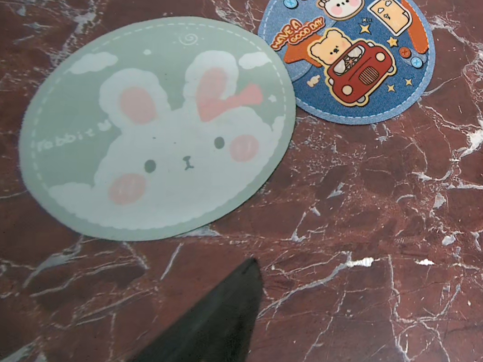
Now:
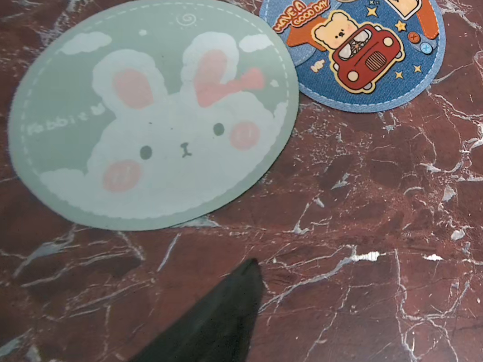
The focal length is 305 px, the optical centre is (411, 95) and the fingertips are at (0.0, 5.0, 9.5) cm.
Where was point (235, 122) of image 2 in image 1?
[235, 135]
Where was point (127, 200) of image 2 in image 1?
[133, 212]
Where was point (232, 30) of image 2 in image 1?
[232, 48]
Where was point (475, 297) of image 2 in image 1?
[466, 299]
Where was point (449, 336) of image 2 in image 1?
[441, 338]
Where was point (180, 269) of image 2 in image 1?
[183, 277]
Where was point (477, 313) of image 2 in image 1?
[468, 315]
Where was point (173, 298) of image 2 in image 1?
[176, 305]
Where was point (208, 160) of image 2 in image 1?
[209, 172]
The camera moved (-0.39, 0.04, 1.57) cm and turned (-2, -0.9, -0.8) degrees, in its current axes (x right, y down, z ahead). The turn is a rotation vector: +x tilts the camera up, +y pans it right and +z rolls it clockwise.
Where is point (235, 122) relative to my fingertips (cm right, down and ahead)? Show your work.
Same point in image 1: (235, 135)
Lens distortion: small
With the camera's turn undone = (235, 135) rotated by (2, 0.9, 0.8) degrees = (242, 122)
Disparity in x = 242 - 235 = 7 px, too small to triangulate
Depth ≈ 23.9 cm
Right of the camera = (x - centre x) · depth / focal length = (235 - 411) · 23.9 / 305 = -13.8 cm
Down from the camera = (y - centre y) · depth / focal length = (122 - 95) · 23.9 / 305 = 2.1 cm
From the fingertips = (right, down, depth) - fingertips = (-13.8, 2.1, 23.9) - (0.0, 5.0, 9.5) = (-13.8, -2.9, 14.4) cm
If I closed now, would that point be between the fingertips? no
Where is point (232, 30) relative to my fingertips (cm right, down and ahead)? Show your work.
Same point in image 1: (232, 48)
Lens distortion: small
With the camera's turn undone = (232, 48) rotated by (2, 0.9, 0.8) degrees = (238, 35)
Disparity in x = 238 - 232 = 6 px, too small to triangulate
Depth ≈ 26.5 cm
Right of the camera ≈ -15.6 cm
Down from the camera ≈ -5.3 cm
From the fingertips = (right, down, depth) - fingertips = (-15.6, -5.3, 26.5) - (0.0, 5.0, 9.5) = (-15.6, -10.3, 17.0) cm
If I closed now, would that point be between the fingertips? no
